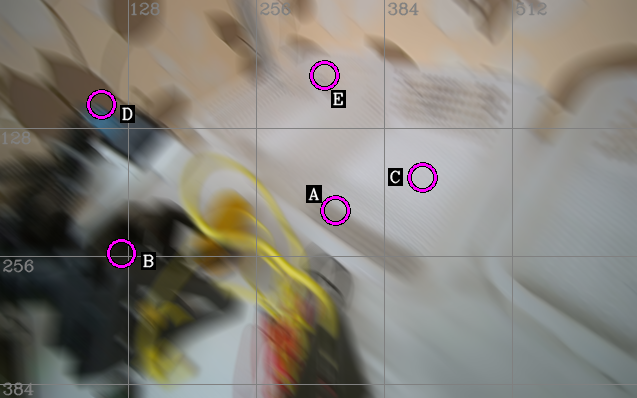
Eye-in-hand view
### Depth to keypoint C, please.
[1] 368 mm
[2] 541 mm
[1]

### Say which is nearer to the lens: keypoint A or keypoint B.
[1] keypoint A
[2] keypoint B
[2]

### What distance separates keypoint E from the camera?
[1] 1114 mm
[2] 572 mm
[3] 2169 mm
[2]

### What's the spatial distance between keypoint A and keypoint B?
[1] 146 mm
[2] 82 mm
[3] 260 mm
[3]

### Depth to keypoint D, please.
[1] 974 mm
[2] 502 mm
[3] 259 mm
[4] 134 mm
[2]

